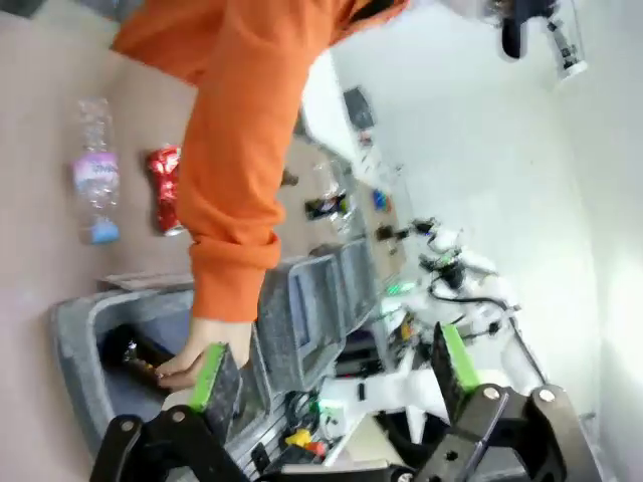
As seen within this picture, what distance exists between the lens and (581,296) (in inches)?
120.11

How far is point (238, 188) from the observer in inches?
13.74

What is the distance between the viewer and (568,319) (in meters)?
3.119

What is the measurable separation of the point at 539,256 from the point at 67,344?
3801mm

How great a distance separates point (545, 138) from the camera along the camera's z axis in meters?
3.074

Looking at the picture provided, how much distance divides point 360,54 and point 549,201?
229.7 centimetres

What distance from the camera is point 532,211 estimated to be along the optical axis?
3203 millimetres

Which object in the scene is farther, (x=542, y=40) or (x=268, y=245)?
(x=542, y=40)

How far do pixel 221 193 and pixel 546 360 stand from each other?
3.992 m

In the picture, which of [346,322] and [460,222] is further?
[460,222]

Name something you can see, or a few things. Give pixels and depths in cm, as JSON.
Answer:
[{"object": "red can", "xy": [164, 190], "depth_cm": 47.1}]

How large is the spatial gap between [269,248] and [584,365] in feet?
13.537

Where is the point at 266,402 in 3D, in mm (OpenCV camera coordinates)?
(-84, 236, 515)

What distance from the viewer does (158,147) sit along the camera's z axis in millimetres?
504

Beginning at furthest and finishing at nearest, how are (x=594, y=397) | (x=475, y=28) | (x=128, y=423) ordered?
(x=594, y=397)
(x=475, y=28)
(x=128, y=423)

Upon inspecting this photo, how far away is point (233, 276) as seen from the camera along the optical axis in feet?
1.169

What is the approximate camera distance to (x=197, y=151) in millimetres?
352

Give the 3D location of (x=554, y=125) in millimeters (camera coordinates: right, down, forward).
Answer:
(2346, -1232, 3017)
